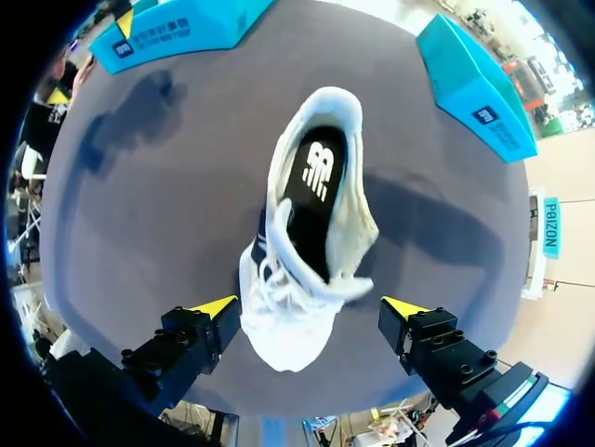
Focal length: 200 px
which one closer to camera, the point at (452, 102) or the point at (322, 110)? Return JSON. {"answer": "point at (322, 110)"}
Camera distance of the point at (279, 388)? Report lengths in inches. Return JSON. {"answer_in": 8.9}
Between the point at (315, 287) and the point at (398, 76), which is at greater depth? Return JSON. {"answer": "point at (398, 76)"}
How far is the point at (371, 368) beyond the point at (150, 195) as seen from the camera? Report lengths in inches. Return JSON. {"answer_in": 2.3}
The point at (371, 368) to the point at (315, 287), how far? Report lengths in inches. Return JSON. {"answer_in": 9.9}
